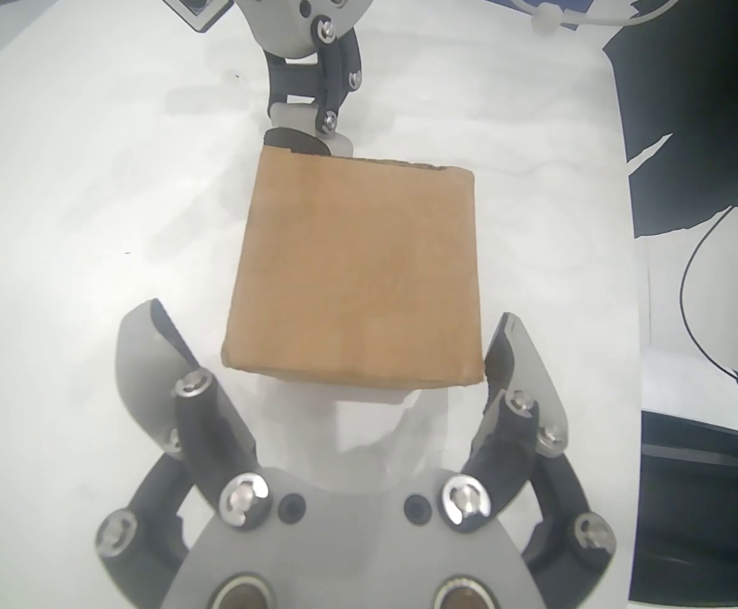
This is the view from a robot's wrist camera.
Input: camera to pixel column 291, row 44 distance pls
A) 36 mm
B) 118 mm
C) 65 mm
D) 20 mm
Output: B
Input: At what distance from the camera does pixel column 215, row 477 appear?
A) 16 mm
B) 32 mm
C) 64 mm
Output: C
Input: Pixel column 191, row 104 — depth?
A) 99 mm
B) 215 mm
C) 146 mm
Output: B
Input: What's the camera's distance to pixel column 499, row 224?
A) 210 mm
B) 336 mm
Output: A
